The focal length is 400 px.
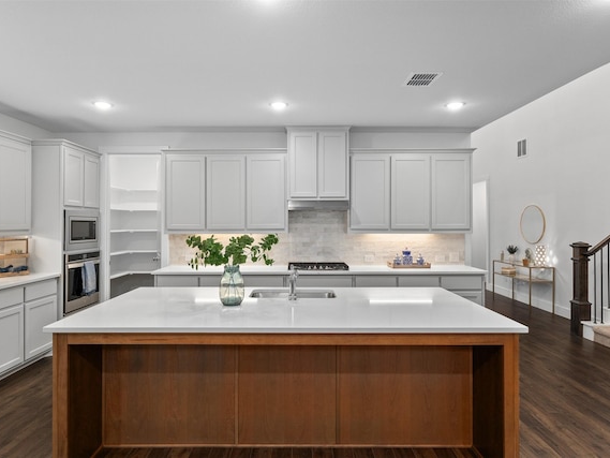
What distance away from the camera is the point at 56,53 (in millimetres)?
2919

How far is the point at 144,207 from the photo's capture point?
6.27 meters

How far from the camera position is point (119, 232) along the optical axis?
18.9 ft

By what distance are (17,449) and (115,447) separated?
61cm

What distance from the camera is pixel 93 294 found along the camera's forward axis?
502cm

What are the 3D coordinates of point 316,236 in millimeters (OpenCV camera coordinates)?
(155, 102, 5371)

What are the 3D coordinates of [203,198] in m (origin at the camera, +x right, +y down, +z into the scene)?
(-1.31, -0.38, 5.04)

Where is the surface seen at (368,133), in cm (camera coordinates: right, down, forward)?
(84, -128, 535)

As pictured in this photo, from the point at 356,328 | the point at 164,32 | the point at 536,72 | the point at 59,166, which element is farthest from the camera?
the point at 59,166

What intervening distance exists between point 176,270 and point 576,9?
441 centimetres

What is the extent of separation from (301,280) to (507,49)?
3098 mm

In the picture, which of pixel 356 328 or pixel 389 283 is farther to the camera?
pixel 389 283

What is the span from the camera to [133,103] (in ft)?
13.6

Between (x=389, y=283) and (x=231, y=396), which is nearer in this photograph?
(x=231, y=396)

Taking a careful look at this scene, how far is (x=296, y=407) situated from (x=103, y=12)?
272cm

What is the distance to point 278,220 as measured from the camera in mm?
5070

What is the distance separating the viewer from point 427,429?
2.52 metres

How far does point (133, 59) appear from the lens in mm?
3047

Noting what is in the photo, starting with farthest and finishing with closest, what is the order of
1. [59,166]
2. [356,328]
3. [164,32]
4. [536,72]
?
1. [59,166]
2. [536,72]
3. [164,32]
4. [356,328]

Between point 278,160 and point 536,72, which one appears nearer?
point 536,72

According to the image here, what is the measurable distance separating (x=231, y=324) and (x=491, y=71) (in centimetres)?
299

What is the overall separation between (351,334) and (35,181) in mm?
4102

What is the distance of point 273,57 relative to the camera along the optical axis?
3047mm
